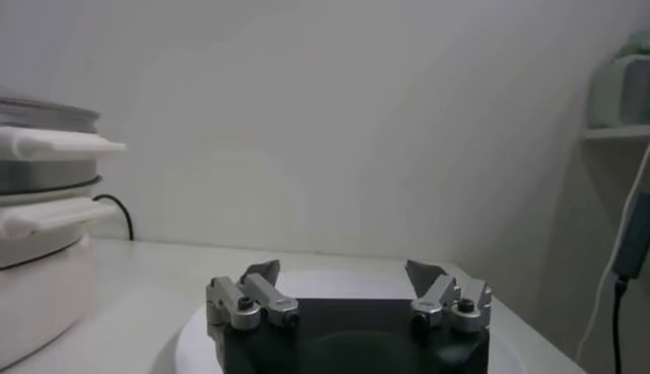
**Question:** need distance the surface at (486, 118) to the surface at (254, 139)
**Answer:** Roughly 0.449 m

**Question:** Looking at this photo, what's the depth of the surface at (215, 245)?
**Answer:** Roughly 0.645 m

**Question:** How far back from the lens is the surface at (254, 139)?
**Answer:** Roughly 0.626 m

